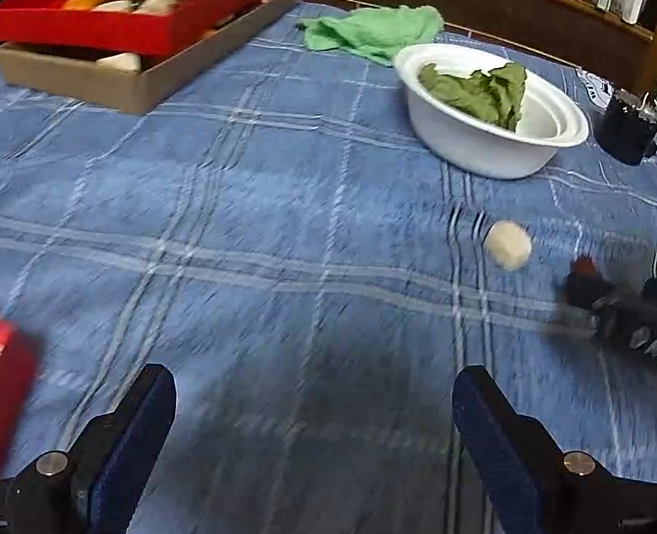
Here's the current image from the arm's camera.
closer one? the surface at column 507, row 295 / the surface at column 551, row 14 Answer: surface at column 507, row 295
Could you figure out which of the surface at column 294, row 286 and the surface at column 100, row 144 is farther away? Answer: surface at column 100, row 144
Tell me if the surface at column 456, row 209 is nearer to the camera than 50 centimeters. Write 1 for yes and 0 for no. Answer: 1
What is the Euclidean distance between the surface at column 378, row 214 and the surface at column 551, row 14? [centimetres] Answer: 58.1
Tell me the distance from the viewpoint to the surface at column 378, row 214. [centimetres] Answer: 25.2
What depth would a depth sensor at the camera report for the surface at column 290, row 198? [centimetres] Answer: 25.5
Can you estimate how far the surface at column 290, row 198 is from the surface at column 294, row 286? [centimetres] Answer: 6.4
